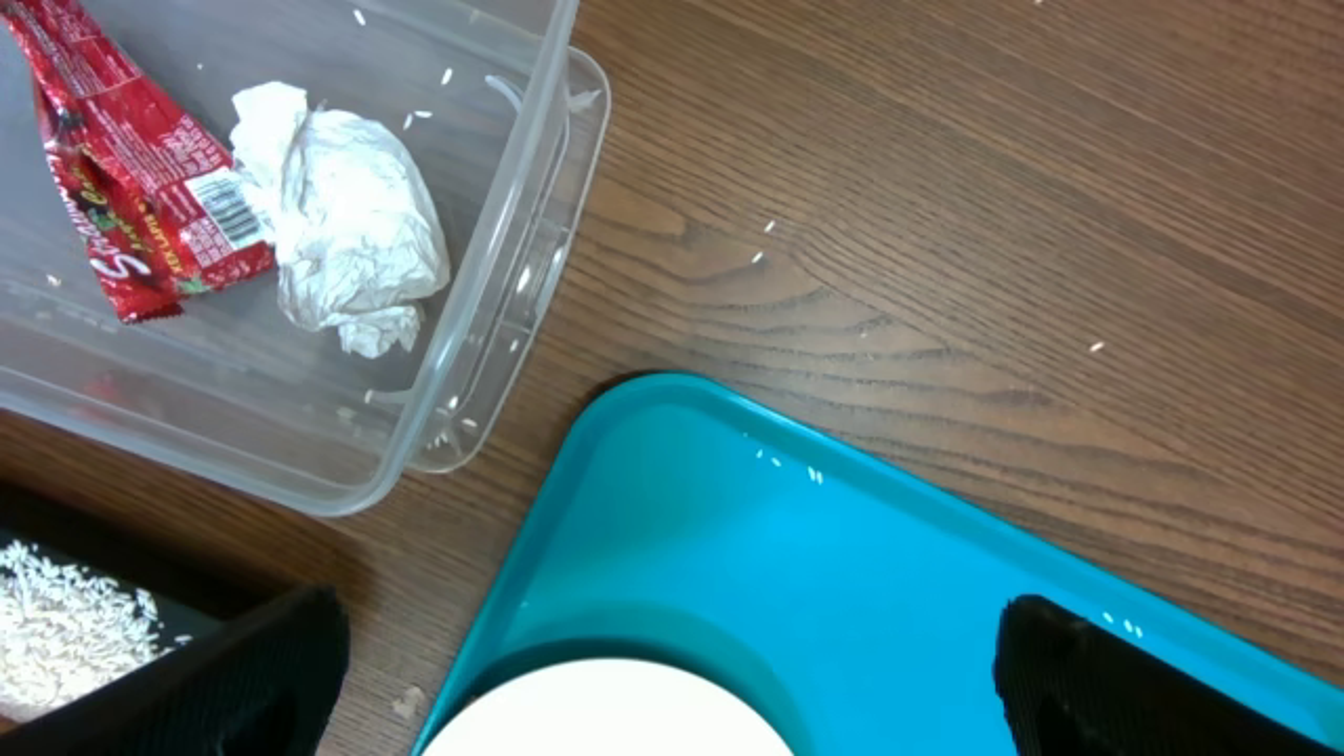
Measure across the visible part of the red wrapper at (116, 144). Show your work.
True size ≈ 5.1 cm
Edges: (53, 173), (186, 114)
Apparent size = √((186 - 53)² + (173 - 114)²) = 145 px
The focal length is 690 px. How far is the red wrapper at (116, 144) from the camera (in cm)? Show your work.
Distance from the camera = focal length × true size / apparent size = 690 × 5.1 / 145 = 24.3 cm
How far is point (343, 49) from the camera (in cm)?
28.5
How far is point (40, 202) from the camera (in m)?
0.29
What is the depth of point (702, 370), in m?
0.31
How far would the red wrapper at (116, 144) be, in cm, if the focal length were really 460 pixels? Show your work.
Distance from the camera = focal length × true size / apparent size = 460 × 5.1 / 145 = 16.2 cm
